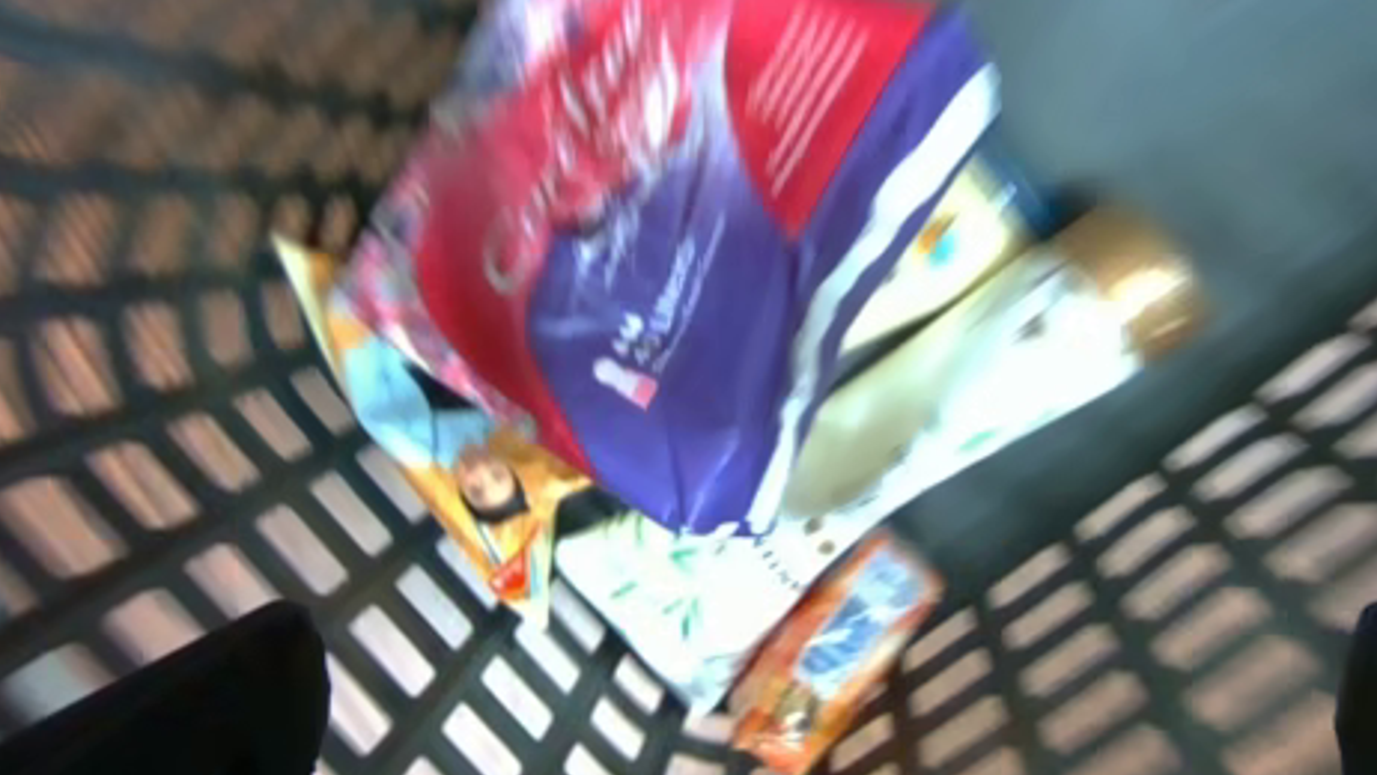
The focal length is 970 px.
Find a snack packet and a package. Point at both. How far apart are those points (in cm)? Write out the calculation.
Snack packet: at (490, 481), depth ≈ 26.6 cm
Package: at (847, 630), depth ≈ 28.9 cm
Difference across the image ≈ 11.0 cm
Depth difference = 28.9 − 26.6 = 2.3 cm
Distance = √(difference across the image² + depth difference²) = √(11.0² + 2.3²) = 11.2 cm
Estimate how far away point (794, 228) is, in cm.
20.7
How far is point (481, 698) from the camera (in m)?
0.073
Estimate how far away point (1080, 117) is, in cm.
31.8
